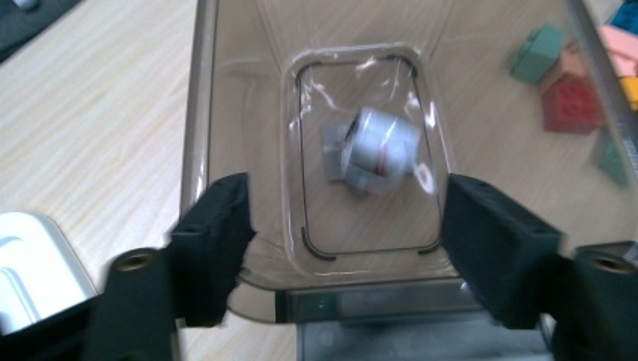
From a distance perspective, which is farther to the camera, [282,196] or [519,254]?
[282,196]

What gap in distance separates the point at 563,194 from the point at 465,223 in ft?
0.681

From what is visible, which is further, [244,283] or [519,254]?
[244,283]

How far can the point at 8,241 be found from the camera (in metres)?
0.249

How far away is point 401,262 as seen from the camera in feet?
0.748

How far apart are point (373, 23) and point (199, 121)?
235 millimetres

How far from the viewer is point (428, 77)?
0.914ft

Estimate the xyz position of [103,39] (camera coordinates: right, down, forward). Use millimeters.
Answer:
(-216, -141, 324)

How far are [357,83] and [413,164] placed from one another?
87 millimetres

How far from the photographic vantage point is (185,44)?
313 millimetres

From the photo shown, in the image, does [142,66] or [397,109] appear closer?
[397,109]

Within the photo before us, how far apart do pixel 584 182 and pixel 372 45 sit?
0.658 ft

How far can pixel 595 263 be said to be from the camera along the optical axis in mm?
61

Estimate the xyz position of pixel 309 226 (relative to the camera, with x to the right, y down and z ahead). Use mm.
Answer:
(-7, 34, 241)

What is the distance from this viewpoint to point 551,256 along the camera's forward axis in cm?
6.4

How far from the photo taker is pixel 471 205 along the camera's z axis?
0.270 feet

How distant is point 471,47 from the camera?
11.30 inches
